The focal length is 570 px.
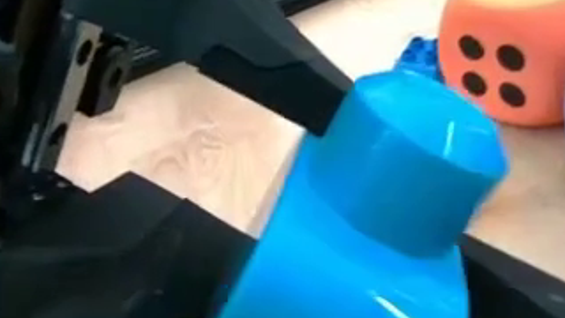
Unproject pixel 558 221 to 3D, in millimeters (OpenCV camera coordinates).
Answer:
(137, 31, 289)

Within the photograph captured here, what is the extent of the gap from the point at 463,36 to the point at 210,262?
26.0 centimetres

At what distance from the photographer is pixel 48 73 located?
12.2 centimetres

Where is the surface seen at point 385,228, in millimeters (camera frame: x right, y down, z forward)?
(15, 10, 83)

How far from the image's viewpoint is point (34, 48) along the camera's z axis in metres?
0.12

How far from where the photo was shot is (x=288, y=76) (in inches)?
4.05

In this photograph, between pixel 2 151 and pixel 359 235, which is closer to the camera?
pixel 359 235

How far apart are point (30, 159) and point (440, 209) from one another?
93 millimetres

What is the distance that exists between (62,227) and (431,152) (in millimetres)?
79

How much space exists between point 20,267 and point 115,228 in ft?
0.07

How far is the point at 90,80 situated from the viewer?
14.5 cm

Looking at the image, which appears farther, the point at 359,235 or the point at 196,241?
the point at 196,241

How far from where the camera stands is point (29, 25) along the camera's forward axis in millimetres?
113

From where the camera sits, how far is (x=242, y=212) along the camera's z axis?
358mm

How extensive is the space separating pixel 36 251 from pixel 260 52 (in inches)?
2.34

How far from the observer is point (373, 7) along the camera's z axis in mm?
508

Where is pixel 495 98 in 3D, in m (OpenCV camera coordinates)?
(0.125, -0.036, 0.340)

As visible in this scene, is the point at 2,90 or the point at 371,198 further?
the point at 2,90

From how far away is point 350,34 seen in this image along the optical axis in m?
0.48

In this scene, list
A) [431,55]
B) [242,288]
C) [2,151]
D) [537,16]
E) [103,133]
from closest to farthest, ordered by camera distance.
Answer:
[242,288], [2,151], [537,16], [431,55], [103,133]

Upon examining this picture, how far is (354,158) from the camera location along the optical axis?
3.38 inches

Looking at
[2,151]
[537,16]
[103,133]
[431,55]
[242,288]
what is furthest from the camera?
[103,133]

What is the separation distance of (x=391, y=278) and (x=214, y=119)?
0.38 m
